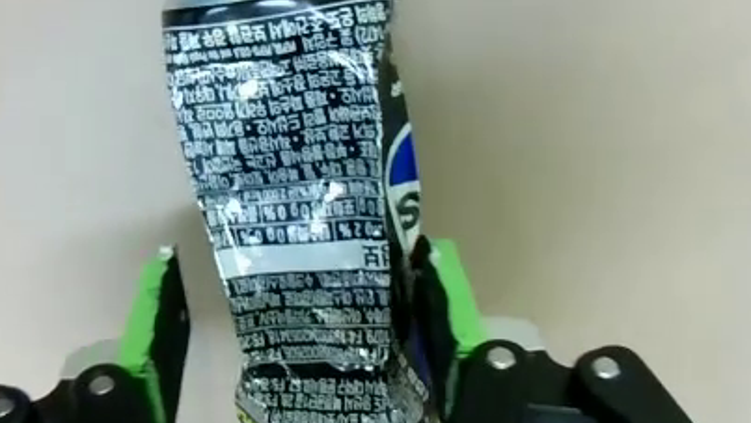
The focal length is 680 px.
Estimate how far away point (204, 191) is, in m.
0.125
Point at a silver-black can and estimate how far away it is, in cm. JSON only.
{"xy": [284, 86], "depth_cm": 12.2}
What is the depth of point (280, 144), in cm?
12.2
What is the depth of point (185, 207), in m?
0.169
